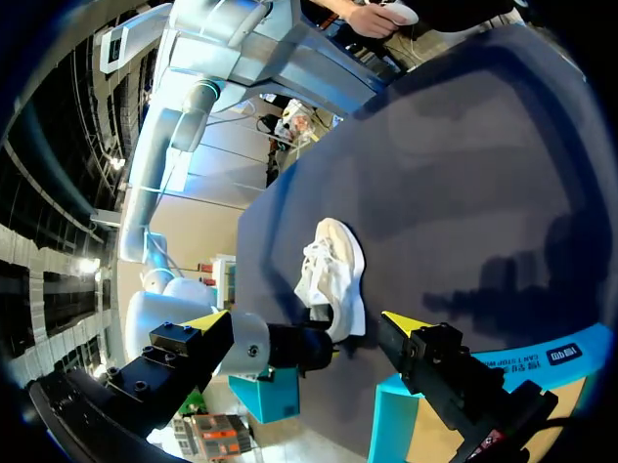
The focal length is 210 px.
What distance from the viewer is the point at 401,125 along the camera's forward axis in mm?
403

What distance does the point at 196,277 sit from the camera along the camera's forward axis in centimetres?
198.1

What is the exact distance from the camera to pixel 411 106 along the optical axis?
1.250ft

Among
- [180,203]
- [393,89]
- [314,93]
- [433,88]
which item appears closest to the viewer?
[433,88]

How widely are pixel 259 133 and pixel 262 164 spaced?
538mm

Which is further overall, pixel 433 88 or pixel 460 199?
pixel 433 88

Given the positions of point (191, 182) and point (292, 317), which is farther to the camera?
point (191, 182)

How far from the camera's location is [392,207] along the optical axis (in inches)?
15.90

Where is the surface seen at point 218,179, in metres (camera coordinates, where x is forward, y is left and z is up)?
(2.329, 1.113, 0.653)

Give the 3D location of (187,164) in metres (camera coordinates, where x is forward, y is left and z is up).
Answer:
(1.751, 1.224, 0.686)

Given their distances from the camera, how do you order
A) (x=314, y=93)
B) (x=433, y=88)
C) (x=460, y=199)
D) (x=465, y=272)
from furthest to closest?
(x=314, y=93), (x=433, y=88), (x=460, y=199), (x=465, y=272)

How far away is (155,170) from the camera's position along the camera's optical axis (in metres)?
0.458

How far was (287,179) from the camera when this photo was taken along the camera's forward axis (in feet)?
2.661

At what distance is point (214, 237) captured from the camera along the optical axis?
2.192 m

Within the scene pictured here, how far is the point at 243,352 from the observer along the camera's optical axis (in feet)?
0.708

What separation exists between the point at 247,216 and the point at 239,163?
173.1 centimetres

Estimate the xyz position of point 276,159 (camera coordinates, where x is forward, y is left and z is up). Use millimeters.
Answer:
(2869, 474, 1051)

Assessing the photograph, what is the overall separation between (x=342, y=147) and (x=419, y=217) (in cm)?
32.4

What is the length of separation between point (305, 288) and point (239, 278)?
0.825m

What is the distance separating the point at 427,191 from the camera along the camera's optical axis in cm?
34.1

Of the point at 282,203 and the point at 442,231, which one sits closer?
the point at 442,231

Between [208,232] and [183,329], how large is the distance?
7.737 ft

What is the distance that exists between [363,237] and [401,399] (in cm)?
34.3
